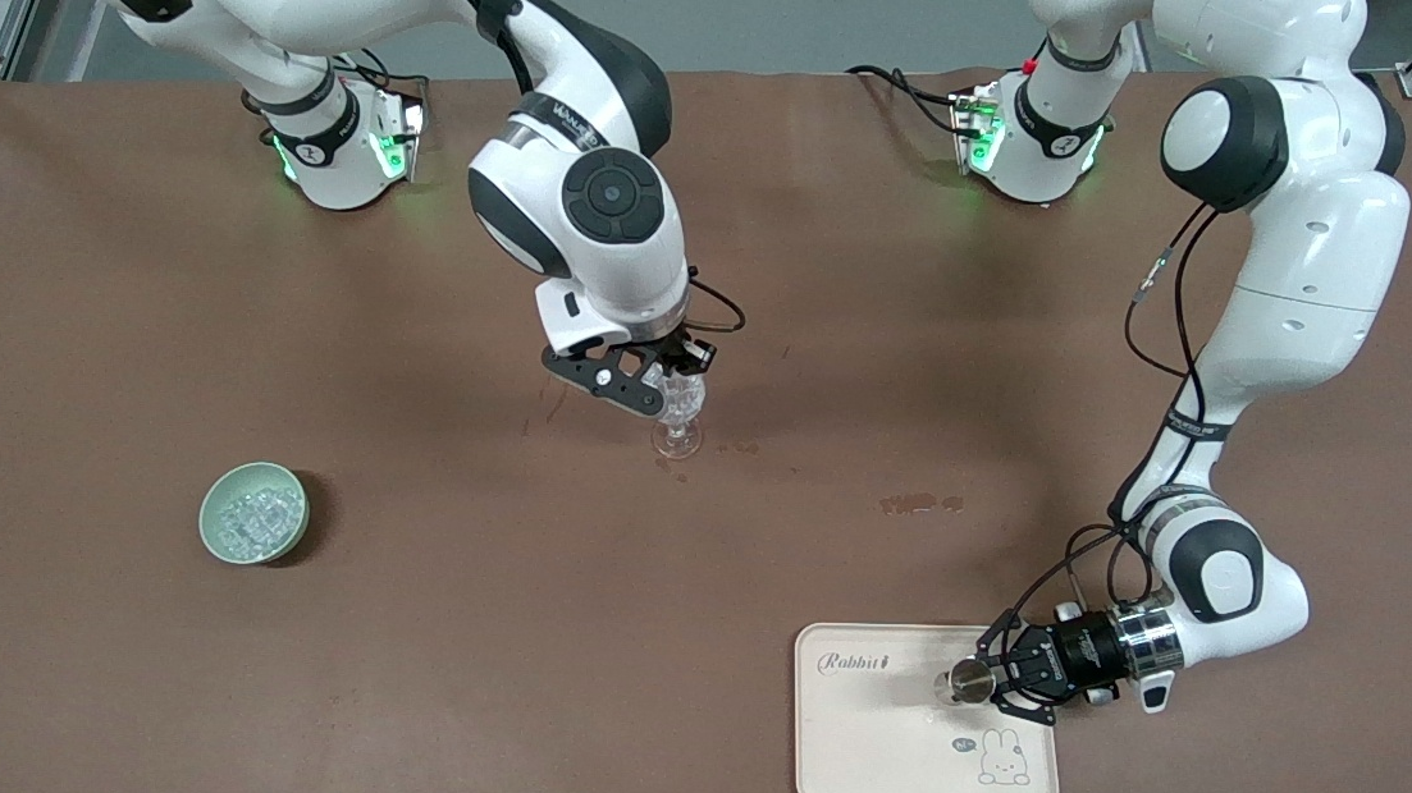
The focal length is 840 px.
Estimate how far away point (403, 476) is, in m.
1.145
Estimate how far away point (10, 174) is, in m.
1.336
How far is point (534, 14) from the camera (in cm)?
62.2
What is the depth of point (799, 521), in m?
1.105
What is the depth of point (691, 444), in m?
1.146
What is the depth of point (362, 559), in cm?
110.6
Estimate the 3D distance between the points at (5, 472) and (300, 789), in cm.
62.4
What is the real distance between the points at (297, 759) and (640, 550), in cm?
48.3
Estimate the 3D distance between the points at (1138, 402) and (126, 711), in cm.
137.6
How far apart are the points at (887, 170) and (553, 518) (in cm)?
74.2
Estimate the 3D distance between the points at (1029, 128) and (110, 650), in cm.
140.3
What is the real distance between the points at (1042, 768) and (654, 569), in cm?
51.8
